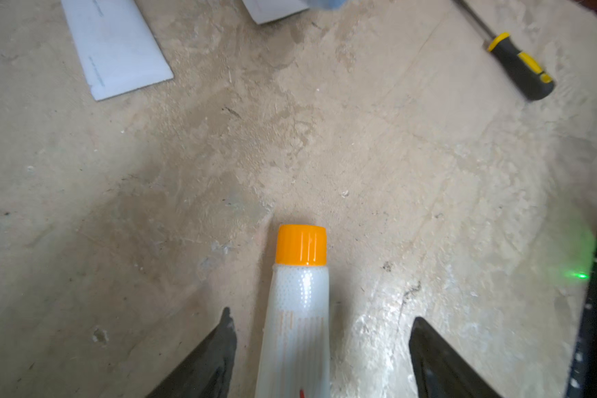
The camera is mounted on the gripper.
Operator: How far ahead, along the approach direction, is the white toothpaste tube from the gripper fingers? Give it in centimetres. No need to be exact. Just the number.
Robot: 1
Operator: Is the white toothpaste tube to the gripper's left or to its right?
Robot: left
